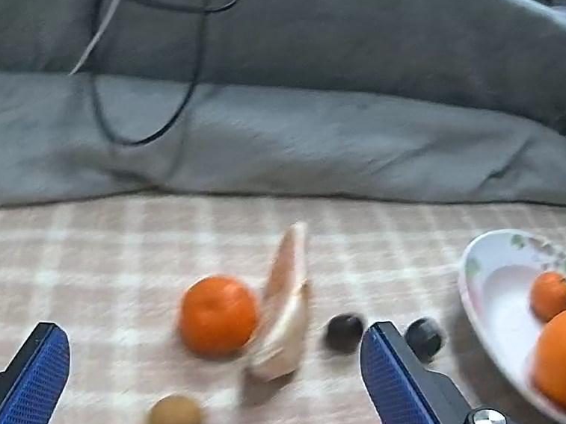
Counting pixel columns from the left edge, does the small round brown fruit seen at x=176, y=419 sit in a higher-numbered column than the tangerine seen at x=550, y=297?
no
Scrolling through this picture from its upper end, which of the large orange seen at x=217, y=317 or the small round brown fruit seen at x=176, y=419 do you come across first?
the large orange
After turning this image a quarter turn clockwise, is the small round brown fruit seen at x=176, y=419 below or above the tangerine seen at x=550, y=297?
above
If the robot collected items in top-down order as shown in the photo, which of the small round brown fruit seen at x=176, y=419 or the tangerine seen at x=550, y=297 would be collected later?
the small round brown fruit
